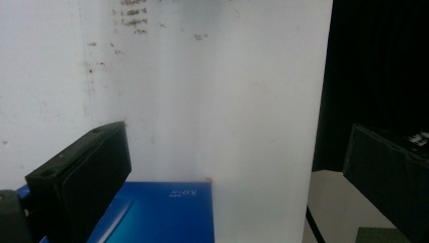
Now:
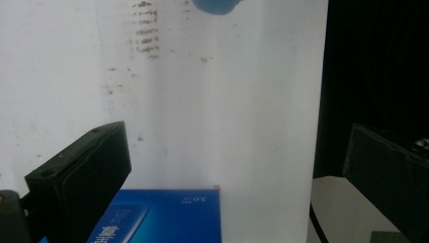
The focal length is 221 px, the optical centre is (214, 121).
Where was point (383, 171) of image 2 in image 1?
on the gripper
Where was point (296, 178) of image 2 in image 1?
[295, 171]
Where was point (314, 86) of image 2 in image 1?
[317, 71]
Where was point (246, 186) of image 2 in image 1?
[240, 179]
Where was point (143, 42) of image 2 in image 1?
[128, 13]
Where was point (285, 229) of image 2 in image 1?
[281, 225]
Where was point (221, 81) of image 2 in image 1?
[216, 62]
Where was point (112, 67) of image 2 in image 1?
[93, 41]
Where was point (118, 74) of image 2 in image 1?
[100, 50]
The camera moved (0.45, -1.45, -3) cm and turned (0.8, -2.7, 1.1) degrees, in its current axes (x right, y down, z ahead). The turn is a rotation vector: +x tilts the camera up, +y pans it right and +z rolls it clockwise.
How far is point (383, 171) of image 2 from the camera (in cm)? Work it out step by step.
Match in image 1: it moves with the camera, so can't triangulate
Depth ≈ 7.4 cm
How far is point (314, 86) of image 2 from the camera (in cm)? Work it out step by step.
Match in image 1: (317, 71)
Lens distortion: small
Without the rotation = (317, 71) rotated by (-0.8, 2.7, -1.1) degrees = (329, 71)
Shift in x = 329 - 314 = 15 px
Pixels from centre = 329 - 214 = 115 px
Depth = (focal length * move right - pixels from centre * move ahead) / shift = (221 * 0.45 - 115 * (-3)) / 15 = (99.45 - (-345)) / 15 = 444.45 / 15 = 29.6 cm
